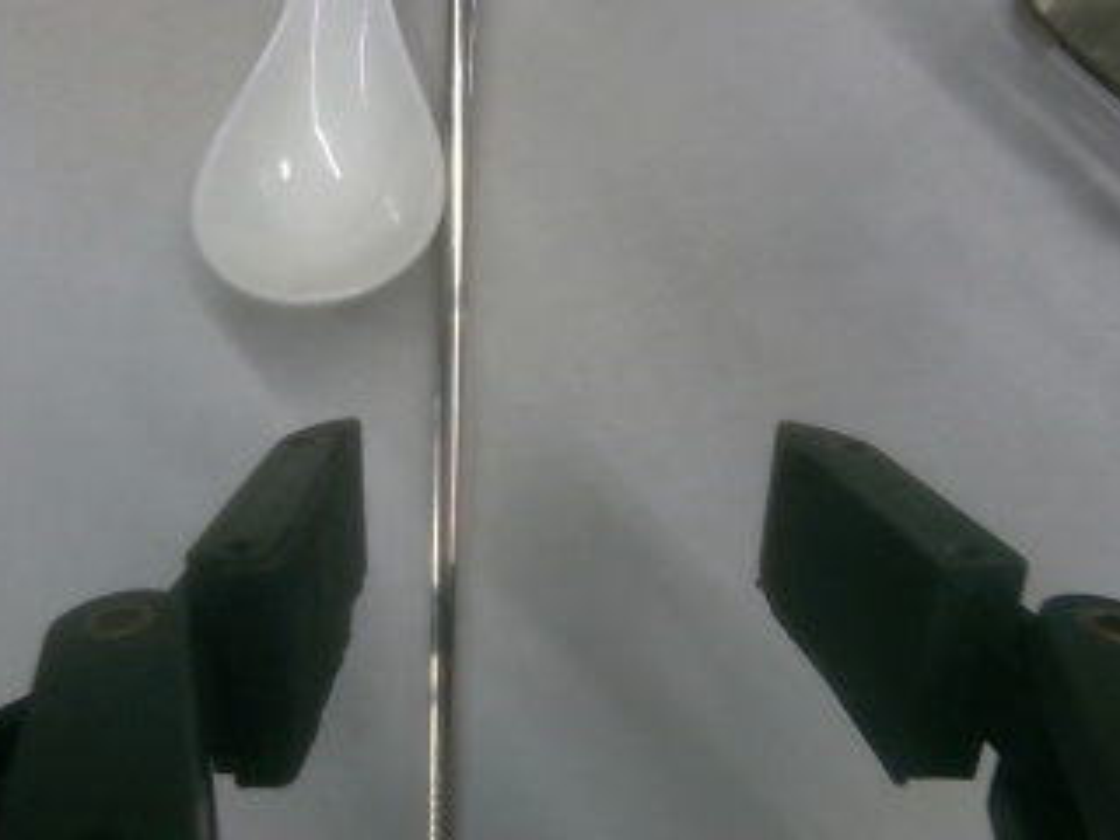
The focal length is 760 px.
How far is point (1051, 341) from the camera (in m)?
0.15
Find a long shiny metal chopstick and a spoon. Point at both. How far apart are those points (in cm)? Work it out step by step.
Long shiny metal chopstick: pixel (453, 446), depth: about 14.2 cm
Spoon: pixel (320, 194), depth: about 13.5 cm
Gap in the image plane: about 5.1 cm
Depth gap = 14.2 - 13.5 = 0.7 cm
Distance = sqrt(gap in the image plane^2 + depth gap^2) = sqrt(5.1^2 + 0.7^2) = 5.1 cm
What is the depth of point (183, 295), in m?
0.14
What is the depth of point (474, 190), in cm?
14.9
